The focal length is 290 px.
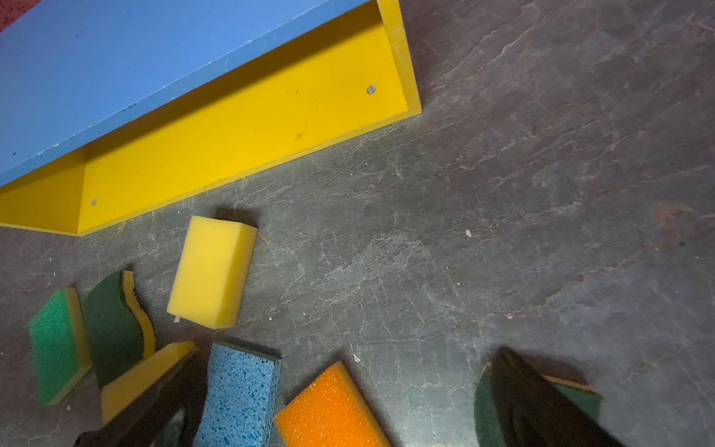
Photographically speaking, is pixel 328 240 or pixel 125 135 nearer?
pixel 328 240

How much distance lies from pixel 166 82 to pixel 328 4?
12.4 centimetres

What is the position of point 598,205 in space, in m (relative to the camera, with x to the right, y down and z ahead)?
(0.179, -0.013, 0.227)

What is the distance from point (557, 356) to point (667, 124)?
0.583 ft

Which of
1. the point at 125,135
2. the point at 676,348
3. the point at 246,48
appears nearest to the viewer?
the point at 246,48

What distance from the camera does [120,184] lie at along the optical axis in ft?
1.291

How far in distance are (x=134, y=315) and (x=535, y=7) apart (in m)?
0.514

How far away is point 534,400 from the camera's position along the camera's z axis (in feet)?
0.261

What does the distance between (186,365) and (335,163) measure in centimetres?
24.0

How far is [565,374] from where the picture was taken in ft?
0.712

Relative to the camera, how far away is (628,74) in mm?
235

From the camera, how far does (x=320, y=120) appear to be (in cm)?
30.7

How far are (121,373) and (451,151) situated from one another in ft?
1.336

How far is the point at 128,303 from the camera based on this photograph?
34.2 centimetres

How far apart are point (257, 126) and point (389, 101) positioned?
6.16 inches

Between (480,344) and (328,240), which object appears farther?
(328,240)

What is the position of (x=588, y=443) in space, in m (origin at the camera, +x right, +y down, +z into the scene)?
(0.048, 0.042, 0.066)

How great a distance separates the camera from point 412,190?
274 millimetres

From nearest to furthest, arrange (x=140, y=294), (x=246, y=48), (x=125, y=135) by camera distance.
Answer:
1. (x=246, y=48)
2. (x=140, y=294)
3. (x=125, y=135)

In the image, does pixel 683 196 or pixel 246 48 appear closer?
pixel 246 48

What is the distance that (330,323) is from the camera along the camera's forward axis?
27.7 cm

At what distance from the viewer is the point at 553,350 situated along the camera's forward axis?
0.726 feet

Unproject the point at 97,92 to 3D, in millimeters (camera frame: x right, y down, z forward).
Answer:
(-210, -99, 221)
